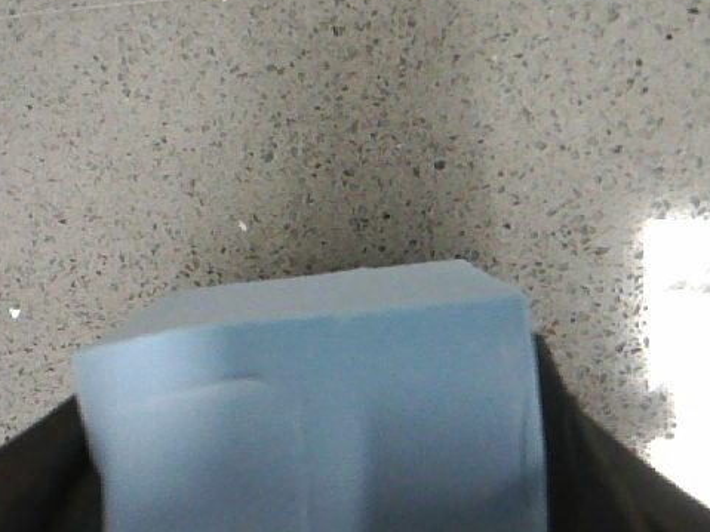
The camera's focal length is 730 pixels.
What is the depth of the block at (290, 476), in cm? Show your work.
Real size: about 5.5 cm
Edge pixels: (104, 494), (543, 452)
Apparent size = sqrt((543 - 104)^2 + (494 - 452)^2) = 441 px
Distance = focal length * real size / apparent size = 730 * 5.5 / 441 = 9.1 cm
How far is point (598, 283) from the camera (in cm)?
21.3
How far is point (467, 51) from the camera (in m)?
0.226
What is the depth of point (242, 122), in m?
0.245
